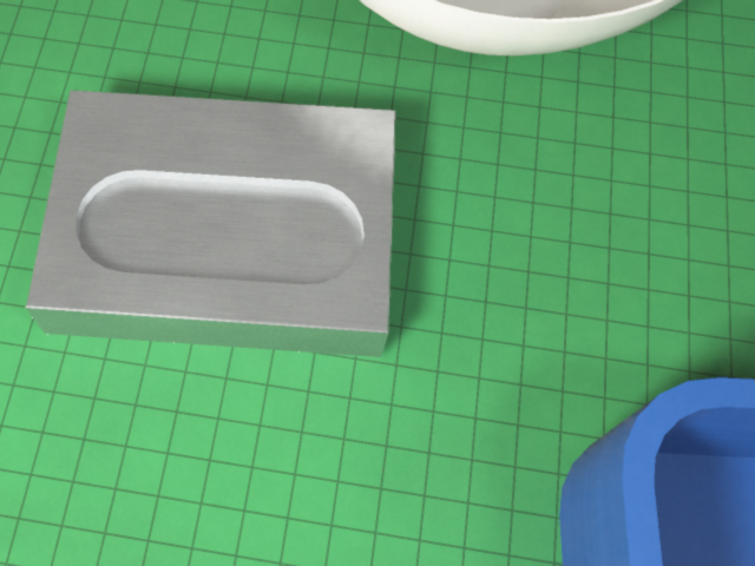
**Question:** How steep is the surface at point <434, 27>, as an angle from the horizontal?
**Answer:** ~69 deg

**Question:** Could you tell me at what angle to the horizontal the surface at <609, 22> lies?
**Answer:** ~80 deg

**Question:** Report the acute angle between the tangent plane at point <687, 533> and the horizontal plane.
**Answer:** ~0 deg

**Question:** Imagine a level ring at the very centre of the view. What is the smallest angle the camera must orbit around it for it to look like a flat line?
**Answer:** ~66 deg

